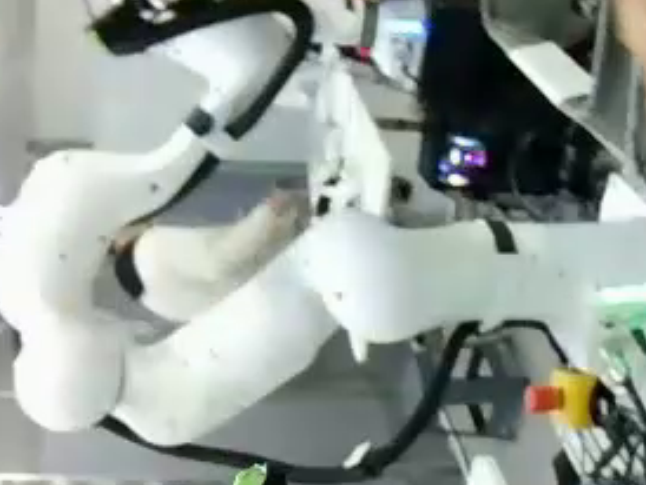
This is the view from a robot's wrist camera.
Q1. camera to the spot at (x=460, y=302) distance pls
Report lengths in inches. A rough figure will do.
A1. 36 in

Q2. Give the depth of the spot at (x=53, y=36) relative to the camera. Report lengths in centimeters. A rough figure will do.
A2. 586 cm

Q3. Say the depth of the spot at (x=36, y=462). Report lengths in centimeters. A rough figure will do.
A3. 379 cm

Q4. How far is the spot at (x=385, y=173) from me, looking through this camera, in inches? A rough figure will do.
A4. 86 in

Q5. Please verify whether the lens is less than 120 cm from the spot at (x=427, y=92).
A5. no

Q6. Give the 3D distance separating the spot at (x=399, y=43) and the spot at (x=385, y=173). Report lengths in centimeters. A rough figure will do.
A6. 37 cm

